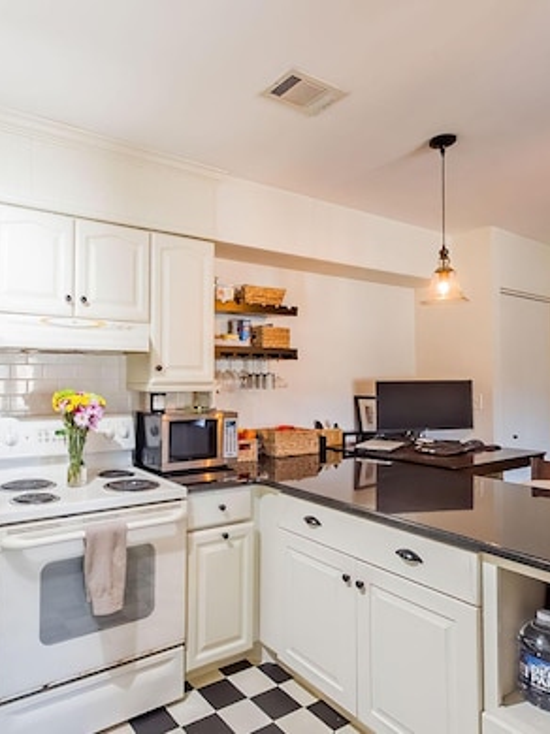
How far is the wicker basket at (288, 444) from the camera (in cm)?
295.5
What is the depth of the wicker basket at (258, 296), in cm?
298.1
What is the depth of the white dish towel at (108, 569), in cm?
186.6
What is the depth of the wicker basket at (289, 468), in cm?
261.2
